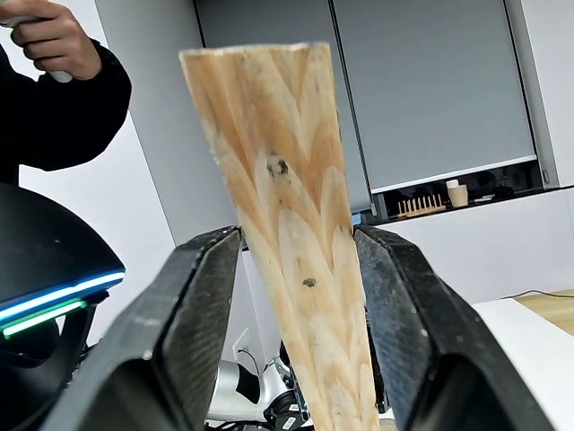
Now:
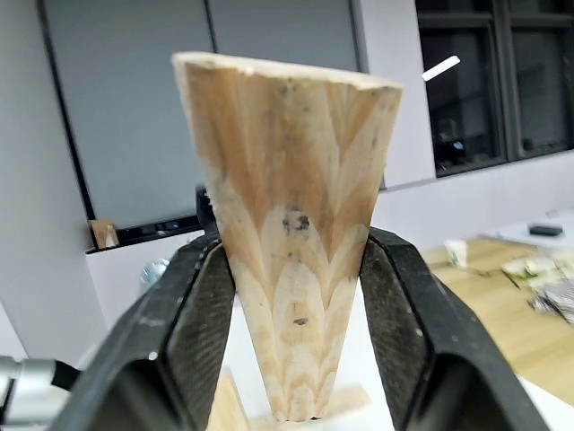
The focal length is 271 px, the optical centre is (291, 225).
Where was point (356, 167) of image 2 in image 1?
moved
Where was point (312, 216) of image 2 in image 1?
moved
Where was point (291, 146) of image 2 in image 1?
moved
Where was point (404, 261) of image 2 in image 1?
on the gripper
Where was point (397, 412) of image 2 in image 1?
on the gripper
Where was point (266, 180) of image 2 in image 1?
moved
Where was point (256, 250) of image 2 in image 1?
moved
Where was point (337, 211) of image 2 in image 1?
moved
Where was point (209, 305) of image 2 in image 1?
on the gripper
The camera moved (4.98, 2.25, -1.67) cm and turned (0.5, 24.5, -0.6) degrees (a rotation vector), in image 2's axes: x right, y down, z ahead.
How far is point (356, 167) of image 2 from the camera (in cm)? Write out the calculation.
In image 1: it moved, so can't triangulate
Depth by eye ≈ 6.5 cm
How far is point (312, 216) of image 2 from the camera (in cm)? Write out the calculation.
In image 1: it moved, so can't triangulate
Depth by eye ≈ 6.7 cm
